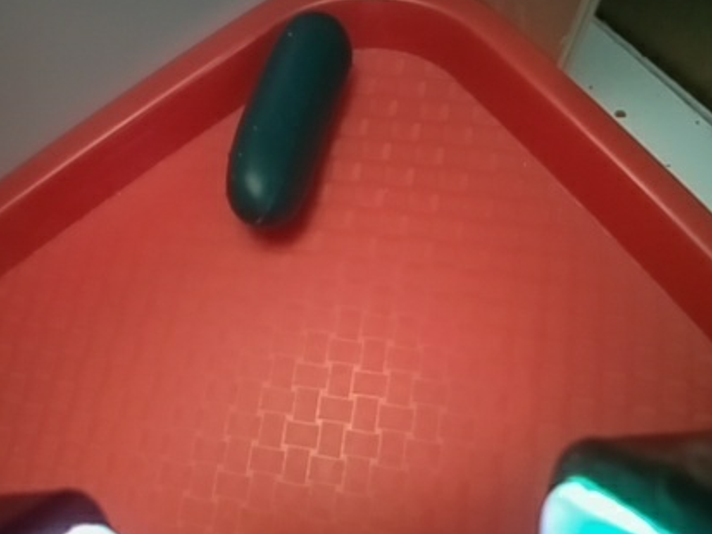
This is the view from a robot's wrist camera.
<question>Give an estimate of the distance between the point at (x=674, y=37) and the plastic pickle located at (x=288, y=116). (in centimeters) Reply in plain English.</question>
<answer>It comes to 12.6 centimeters.</answer>
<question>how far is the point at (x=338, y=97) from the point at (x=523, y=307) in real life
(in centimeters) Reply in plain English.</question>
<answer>About 8.3 centimeters apart.</answer>
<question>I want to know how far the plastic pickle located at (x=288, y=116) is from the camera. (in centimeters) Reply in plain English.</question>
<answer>16.3 centimeters, roughly.</answer>
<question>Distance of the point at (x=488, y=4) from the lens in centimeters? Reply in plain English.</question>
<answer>Roughly 17.8 centimeters from the viewpoint.</answer>
